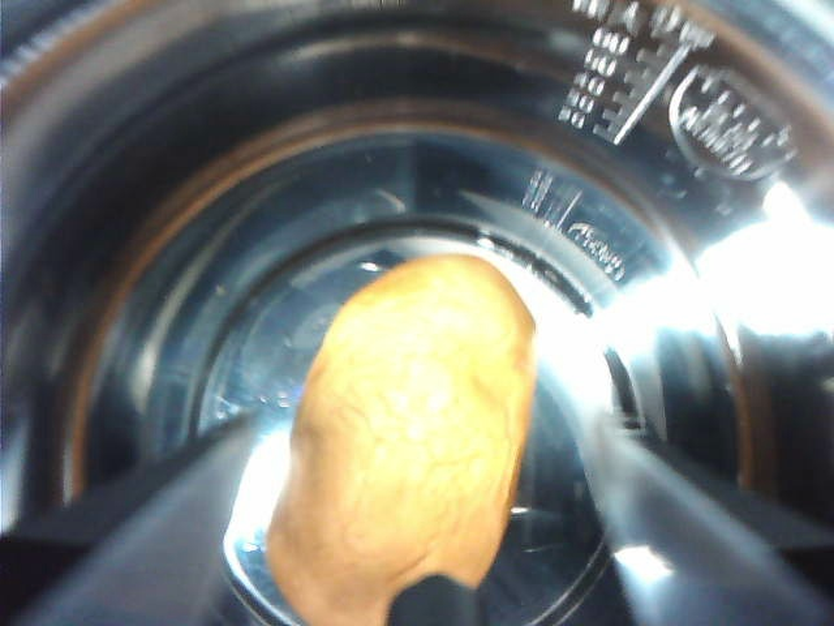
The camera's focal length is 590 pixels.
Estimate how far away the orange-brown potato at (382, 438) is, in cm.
11.3
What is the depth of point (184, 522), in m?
0.078
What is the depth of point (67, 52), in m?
0.109
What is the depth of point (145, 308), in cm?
16.3
